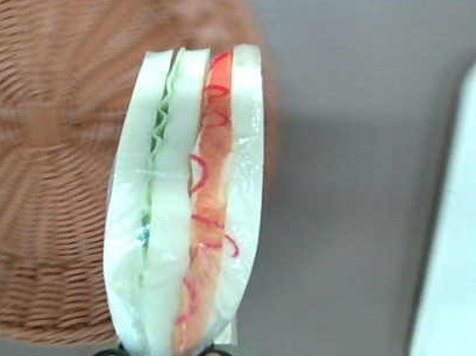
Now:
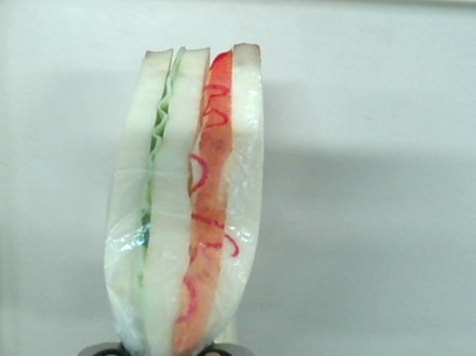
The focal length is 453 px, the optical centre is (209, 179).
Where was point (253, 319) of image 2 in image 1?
out of view
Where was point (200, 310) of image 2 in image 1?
moved
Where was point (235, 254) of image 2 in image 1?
moved
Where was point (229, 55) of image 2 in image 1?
moved
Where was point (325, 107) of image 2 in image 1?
out of view
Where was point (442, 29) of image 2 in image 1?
out of view
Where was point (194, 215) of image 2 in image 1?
moved
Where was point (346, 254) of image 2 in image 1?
out of view
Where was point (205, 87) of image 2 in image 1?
moved
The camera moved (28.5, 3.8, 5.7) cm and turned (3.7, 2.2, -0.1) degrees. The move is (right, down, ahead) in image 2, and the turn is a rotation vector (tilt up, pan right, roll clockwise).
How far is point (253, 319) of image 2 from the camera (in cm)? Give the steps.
Same point in image 1: out of view, so can't triangulate
Depth ≈ 29.1 cm
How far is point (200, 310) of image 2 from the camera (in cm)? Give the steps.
Same point in image 1: it moved, so can't triangulate
Depth ≈ 12.4 cm
